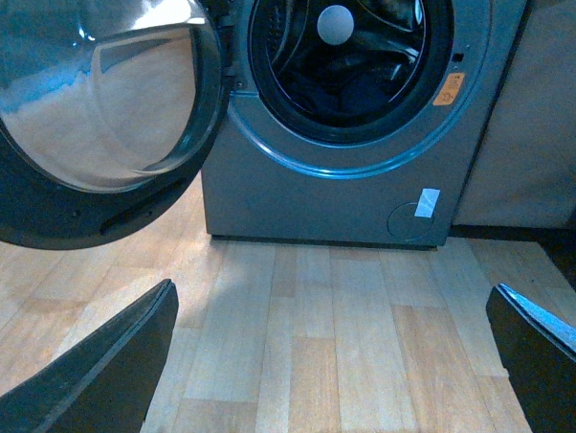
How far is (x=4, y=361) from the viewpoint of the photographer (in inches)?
27.28

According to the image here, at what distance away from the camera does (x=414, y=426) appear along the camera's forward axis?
0.632m

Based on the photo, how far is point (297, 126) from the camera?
849 mm

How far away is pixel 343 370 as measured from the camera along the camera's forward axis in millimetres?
719

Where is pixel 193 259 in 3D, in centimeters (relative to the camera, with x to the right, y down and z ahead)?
(-23.6, 10.7, 96.0)

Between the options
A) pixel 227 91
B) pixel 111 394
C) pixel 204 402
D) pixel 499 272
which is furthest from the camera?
pixel 499 272

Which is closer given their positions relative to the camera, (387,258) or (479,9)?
(479,9)

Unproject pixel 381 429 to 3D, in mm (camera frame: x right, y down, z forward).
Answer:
(156, 356, 625)

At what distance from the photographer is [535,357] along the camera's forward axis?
8.2cm

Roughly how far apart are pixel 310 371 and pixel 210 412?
193 millimetres

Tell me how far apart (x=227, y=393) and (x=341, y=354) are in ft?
0.755

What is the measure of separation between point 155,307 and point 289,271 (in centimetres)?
86.0

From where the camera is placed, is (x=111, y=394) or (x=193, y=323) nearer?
(x=111, y=394)

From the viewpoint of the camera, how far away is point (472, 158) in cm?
88.9

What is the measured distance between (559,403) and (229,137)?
81.9 cm

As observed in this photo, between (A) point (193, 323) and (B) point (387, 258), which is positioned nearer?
(A) point (193, 323)

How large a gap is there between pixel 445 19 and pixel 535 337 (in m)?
0.787

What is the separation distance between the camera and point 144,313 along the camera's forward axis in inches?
3.34

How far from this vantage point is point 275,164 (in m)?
0.888

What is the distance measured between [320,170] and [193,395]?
0.538 m

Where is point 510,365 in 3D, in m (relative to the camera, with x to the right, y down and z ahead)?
(0.054, 0.036, 0.090)

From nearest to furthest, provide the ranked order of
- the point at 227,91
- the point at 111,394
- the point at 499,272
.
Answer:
the point at 111,394, the point at 227,91, the point at 499,272

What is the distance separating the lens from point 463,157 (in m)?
0.859
